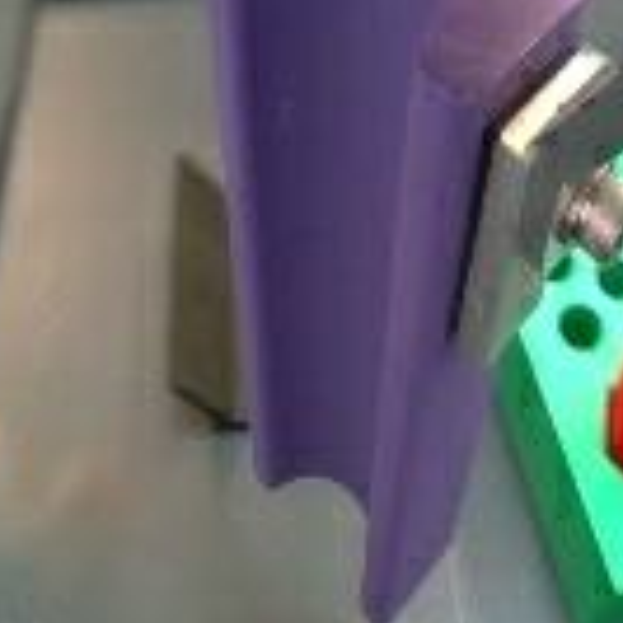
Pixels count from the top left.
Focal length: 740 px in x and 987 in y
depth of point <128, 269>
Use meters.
0.429
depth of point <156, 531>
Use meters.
0.353
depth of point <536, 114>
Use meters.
0.105
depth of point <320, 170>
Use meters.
0.168
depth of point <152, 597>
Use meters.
0.337
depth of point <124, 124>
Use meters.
0.485
